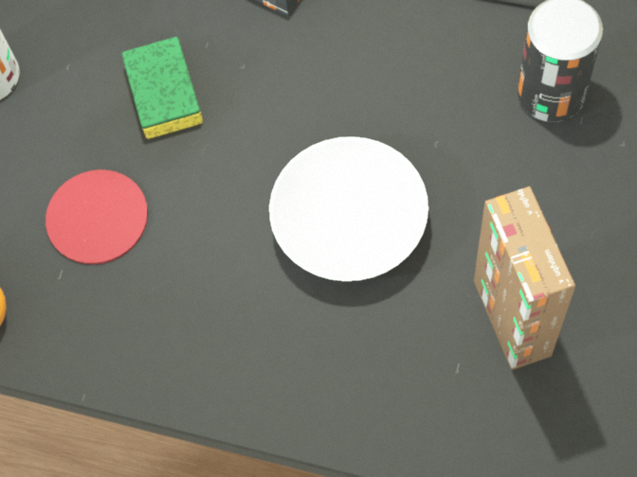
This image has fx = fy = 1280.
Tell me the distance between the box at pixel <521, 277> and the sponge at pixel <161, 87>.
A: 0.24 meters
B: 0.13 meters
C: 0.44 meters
C: 0.44 meters
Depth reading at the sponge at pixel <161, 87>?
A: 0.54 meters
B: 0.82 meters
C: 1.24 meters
C: 1.24 meters
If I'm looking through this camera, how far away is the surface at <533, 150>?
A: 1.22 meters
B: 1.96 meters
A: 1.22 meters
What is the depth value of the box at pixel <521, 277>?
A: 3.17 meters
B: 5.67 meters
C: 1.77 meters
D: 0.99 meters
D: 0.99 meters
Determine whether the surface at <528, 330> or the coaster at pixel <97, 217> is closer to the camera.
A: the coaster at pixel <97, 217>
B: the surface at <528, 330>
B: the surface at <528, 330>
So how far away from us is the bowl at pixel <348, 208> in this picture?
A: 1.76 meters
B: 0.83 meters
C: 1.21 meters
C: 1.21 meters
